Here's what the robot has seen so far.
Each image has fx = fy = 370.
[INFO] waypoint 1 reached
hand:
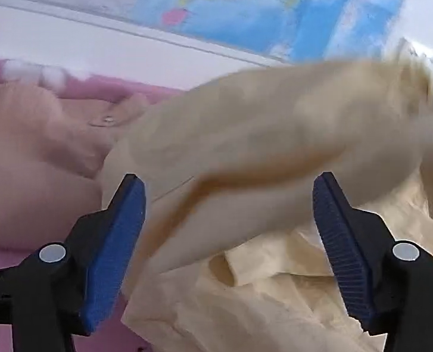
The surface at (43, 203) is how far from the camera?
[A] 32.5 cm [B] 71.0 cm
[A]
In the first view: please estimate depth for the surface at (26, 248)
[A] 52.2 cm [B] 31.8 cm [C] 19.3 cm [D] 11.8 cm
[B]
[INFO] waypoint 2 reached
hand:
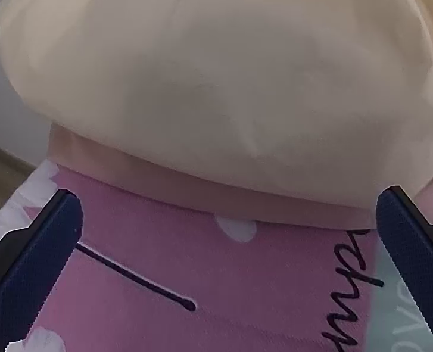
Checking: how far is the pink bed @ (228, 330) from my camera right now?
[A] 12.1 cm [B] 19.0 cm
[B]
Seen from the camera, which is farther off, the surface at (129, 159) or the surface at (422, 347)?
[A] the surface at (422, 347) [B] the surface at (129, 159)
[B]
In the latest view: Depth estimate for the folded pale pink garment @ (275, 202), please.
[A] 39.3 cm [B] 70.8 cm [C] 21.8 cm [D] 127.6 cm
[C]
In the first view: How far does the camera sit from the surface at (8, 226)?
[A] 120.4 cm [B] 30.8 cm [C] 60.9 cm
[B]
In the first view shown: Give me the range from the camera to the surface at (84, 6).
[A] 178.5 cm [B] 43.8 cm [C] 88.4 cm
[B]
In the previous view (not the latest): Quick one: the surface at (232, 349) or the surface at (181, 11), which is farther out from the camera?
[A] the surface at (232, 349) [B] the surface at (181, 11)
[B]
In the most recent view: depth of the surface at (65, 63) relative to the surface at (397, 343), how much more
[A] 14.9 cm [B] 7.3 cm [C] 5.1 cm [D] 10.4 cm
[C]
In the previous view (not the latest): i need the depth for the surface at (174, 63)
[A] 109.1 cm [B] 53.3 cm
[B]
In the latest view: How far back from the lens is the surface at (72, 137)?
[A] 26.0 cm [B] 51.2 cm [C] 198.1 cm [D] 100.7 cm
[A]
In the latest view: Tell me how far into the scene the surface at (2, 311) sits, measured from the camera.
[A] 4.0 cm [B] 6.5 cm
[B]
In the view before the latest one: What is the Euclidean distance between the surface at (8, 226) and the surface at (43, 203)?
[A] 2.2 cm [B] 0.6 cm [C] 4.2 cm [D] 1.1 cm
[C]
